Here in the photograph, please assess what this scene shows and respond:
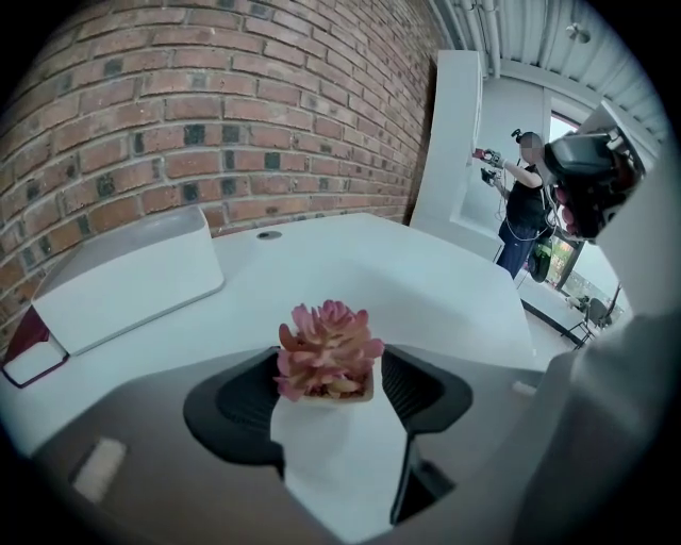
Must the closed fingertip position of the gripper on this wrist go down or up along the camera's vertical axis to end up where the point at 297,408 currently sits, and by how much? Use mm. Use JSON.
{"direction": "down", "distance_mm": 51}

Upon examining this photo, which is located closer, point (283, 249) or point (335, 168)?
point (283, 249)

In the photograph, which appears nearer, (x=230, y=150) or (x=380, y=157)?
(x=230, y=150)

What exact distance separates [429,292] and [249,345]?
25.6 cm

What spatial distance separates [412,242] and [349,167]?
351 mm

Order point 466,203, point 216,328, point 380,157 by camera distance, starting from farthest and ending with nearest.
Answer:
point 466,203 → point 380,157 → point 216,328

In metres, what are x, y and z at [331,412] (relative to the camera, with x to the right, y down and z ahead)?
(-0.005, 0.108, 0.098)

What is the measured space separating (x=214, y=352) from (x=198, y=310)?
0.068 meters

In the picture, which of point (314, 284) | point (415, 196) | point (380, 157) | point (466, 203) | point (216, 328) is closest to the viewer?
point (216, 328)

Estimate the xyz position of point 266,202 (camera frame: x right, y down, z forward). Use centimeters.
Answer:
(-18.5, -17.7, 38.0)

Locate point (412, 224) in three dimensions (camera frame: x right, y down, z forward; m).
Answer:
(0.518, -0.324, 1.033)

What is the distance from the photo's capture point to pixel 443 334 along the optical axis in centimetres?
16.7

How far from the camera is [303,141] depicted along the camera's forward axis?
1.186 feet

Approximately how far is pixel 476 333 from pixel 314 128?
57.8cm

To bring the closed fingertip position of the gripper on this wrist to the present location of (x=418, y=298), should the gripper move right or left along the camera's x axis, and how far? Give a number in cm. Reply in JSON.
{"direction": "right", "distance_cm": 11.2}

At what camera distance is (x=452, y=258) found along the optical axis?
0.372 metres

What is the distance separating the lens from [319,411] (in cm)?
9.8

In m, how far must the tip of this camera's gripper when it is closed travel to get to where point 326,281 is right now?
0.131

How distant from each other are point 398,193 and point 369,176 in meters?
0.342

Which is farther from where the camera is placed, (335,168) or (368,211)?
(368,211)

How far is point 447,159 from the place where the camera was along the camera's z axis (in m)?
0.727

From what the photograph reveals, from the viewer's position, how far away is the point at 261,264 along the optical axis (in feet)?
0.824

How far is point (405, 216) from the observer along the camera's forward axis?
1.121 metres

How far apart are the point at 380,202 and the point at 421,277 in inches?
24.65

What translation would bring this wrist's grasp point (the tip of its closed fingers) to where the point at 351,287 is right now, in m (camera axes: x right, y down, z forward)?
(0.012, -0.029, 0.117)

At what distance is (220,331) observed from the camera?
0.140 m

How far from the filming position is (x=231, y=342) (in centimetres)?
13.3
